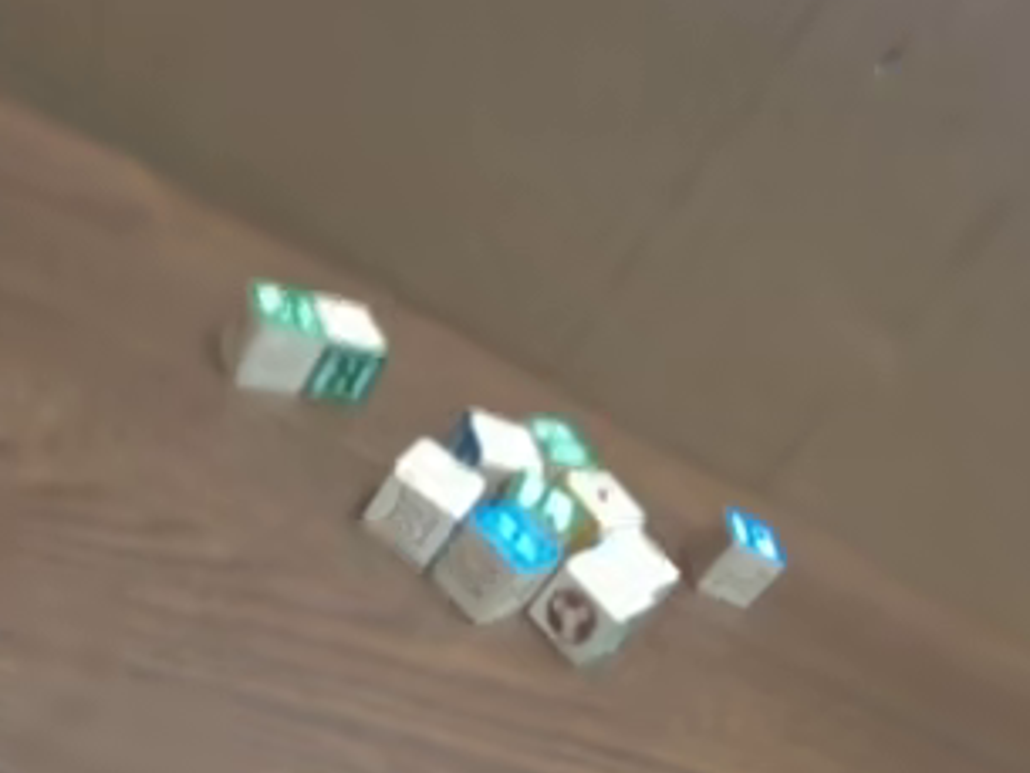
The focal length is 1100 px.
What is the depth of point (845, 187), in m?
0.55
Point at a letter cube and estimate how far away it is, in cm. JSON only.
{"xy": [430, 494], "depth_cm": 39.9}
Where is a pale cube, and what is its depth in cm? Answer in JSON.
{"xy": [609, 585], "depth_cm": 41.5}
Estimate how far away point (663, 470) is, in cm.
60.8
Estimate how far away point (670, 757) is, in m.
0.41
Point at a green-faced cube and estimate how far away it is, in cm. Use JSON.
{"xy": [302, 349], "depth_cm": 44.5}
